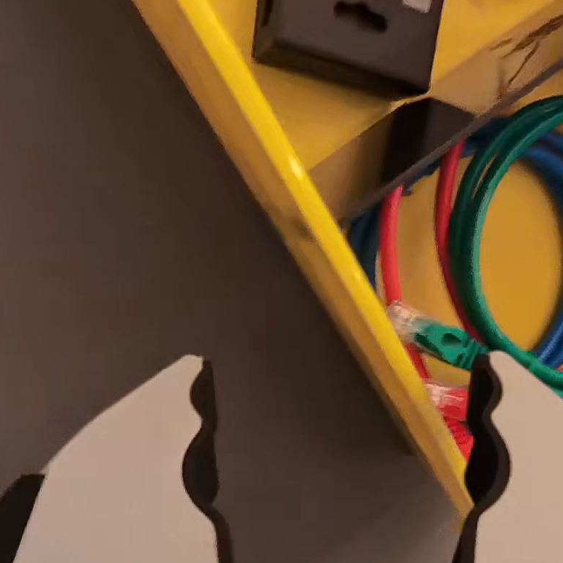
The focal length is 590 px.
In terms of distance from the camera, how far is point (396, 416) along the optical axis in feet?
0.786

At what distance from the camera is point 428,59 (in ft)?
0.648

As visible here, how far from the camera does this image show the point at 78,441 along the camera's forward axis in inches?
3.86

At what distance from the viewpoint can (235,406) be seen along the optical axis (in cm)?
22.5

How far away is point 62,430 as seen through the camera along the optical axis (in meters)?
0.210
